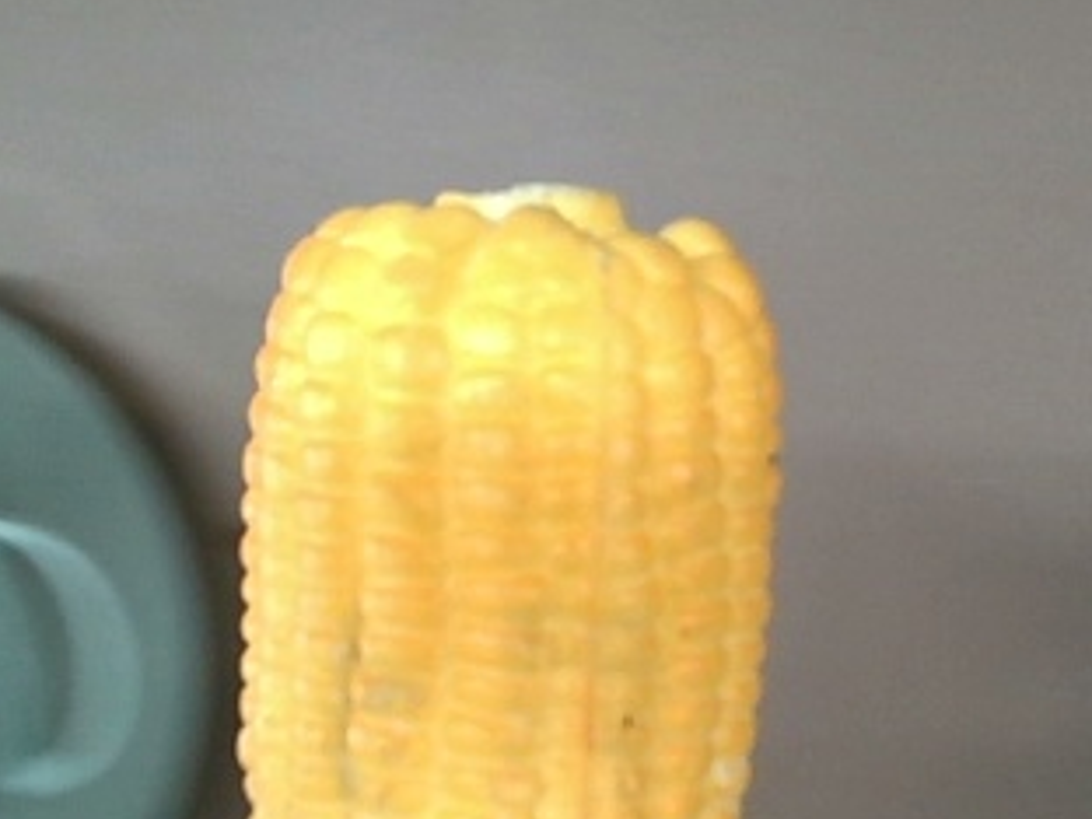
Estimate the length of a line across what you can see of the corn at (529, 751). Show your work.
Real span ≈ 4.7 cm
Edge pixels: (242, 747), (746, 755)
Span in pixels = √((746 − 242)² + (755 − 747)²) = 504 px
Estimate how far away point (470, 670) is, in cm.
11.6
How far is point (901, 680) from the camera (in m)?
0.416
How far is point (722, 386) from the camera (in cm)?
12.1
